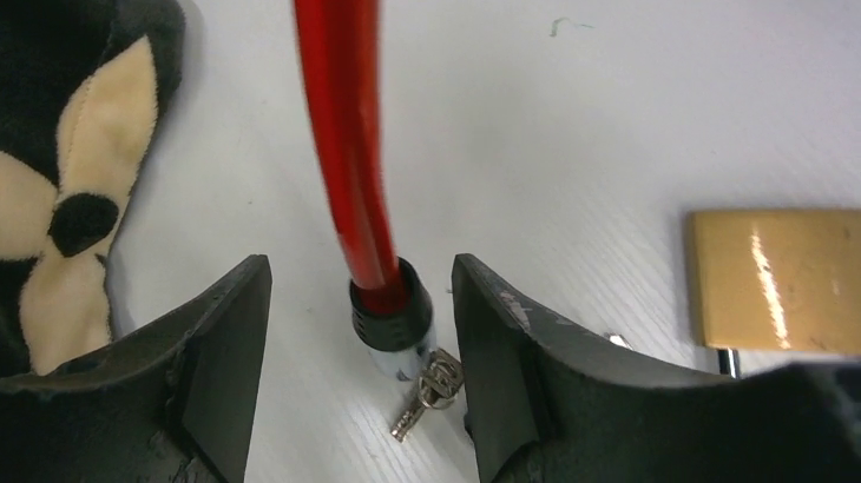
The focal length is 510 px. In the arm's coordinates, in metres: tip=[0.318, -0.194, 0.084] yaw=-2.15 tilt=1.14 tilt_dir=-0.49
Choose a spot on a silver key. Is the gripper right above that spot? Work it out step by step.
Silver key: at (442, 377)
Spot straight below the gripper: (398, 285)
Gap right in the picture: about 0.017 m
Gap up in the picture: about -0.038 m
Picture right, in the arm's axes = (cos(yaw), sin(yaw)) = (cos(-2.15), sin(-2.15)) = (-0.547, -0.837)
Picture up, in the arm's axes = (-sin(yaw), cos(yaw)) = (0.837, -0.547)
Move = gap right * picture right + gap up * picture up = 0.017 * (-0.547, -0.837) + (-0.038) * (0.837, -0.547) = (-0.041, 0.007) m
New position = tip + move = (0.318, -0.194) + (-0.041, 0.007) = (0.277, -0.187) m
Length of the move = sqrt((-0.041)^2 + 0.007^2) = 0.042 m
Lined up (within 0.02 m)? 0.042 >= 0.02, so no
